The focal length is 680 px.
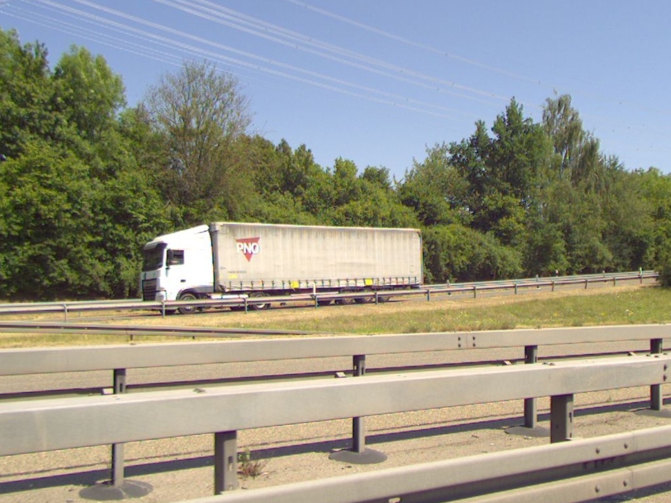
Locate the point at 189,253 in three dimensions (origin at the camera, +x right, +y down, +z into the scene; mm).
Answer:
(-7229, 114, 33938)

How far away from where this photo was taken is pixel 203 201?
42.8m

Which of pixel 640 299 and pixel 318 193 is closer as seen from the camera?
pixel 640 299

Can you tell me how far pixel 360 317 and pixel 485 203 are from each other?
32.4 metres

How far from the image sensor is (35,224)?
3576 centimetres

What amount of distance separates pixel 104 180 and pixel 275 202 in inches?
435

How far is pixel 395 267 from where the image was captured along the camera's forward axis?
39152 millimetres

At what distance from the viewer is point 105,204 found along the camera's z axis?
37625 millimetres

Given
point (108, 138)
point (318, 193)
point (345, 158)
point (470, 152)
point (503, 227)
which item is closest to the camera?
point (108, 138)

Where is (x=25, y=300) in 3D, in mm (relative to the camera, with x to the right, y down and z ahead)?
(-14420, 2210, 31977)

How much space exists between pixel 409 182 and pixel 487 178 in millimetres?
7989

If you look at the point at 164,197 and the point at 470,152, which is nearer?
the point at 164,197

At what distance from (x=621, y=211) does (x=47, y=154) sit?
5542 centimetres

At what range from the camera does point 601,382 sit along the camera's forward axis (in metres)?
3.85

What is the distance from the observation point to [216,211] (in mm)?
42593

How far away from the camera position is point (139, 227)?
40820 mm

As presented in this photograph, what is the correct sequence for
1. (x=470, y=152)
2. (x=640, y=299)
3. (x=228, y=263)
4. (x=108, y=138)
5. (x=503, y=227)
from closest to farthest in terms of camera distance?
(x=228, y=263), (x=108, y=138), (x=640, y=299), (x=503, y=227), (x=470, y=152)

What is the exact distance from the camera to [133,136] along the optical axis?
142 ft

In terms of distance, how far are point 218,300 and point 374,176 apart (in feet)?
92.3

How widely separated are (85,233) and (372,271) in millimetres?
15765

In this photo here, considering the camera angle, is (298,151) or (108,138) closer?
(108,138)

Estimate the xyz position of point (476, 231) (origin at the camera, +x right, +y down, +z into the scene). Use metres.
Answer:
(11.68, -1.57, 55.98)

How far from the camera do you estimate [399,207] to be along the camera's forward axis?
52465 mm
